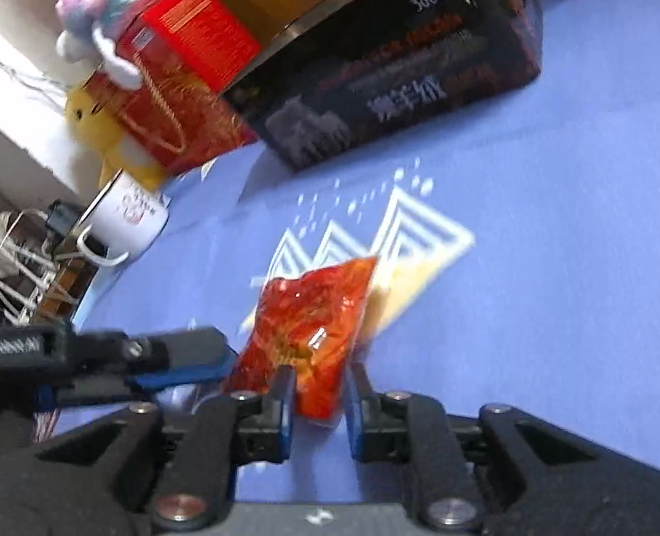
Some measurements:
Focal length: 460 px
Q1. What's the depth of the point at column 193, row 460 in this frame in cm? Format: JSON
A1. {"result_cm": 7}

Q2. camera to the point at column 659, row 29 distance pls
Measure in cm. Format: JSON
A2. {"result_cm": 16}

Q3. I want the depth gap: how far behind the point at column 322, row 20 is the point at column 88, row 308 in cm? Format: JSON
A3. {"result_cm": 32}

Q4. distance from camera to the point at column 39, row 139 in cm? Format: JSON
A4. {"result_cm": 72}

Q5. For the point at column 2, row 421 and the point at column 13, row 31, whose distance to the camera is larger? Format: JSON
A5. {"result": "point at column 13, row 31"}

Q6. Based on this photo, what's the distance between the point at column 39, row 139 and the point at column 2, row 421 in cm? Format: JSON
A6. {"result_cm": 74}

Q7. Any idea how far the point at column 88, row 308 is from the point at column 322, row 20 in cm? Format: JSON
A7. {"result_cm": 49}

